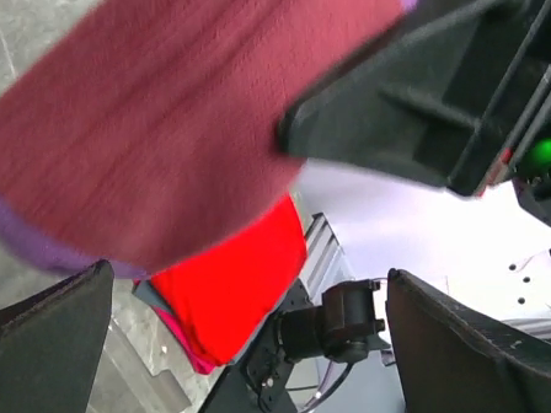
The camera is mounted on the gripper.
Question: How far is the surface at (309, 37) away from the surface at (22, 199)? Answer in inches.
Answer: 3.3 inches

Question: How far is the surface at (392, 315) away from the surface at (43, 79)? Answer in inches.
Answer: 4.4 inches

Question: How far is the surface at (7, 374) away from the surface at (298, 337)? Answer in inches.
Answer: 20.7 inches

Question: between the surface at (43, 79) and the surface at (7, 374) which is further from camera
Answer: The surface at (43, 79)

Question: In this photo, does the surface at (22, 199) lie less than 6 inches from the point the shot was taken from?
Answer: Yes

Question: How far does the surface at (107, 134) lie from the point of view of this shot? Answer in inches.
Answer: 4.6 inches

